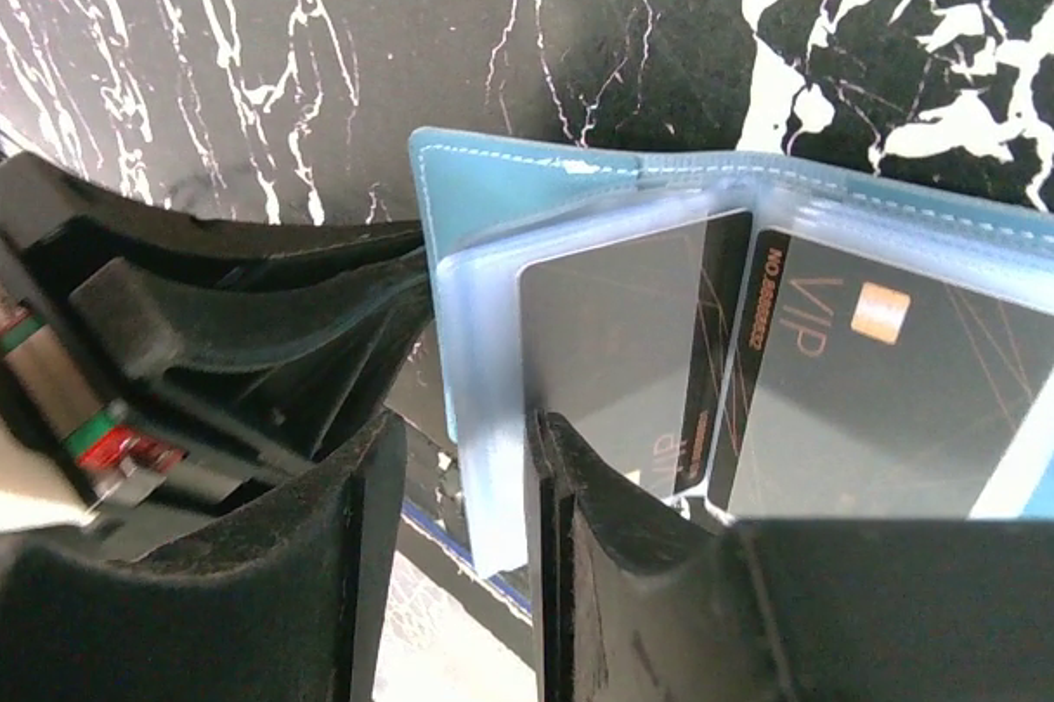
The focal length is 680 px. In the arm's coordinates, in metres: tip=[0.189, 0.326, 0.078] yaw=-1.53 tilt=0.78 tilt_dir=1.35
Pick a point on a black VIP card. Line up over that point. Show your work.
Black VIP card: at (628, 321)
Spot straight below the gripper: (487, 403)
Gap right in the image ≈ 0.017 m
Gap up in the image ≈ 0.016 m
Image right, in the arm's axes = (cos(yaw), sin(yaw)) = (cos(-1.53), sin(-1.53)) = (0.041, -0.999)
Image up, in the arm's axes = (-sin(yaw), cos(yaw)) = (0.999, 0.041)
Move = gap right * image right + gap up * image up = 0.017 * (0.041, -0.999) + 0.016 * (0.999, 0.041) = (0.017, -0.016) m
New position = tip + move = (0.189, 0.326) + (0.017, -0.016) = (0.206, 0.310) m
Distance to move = sqrt(0.017^2 + (-0.016)^2) = 0.023 m
Lined up before moving (within 0.02 m)? 0.023 >= 0.02, so no
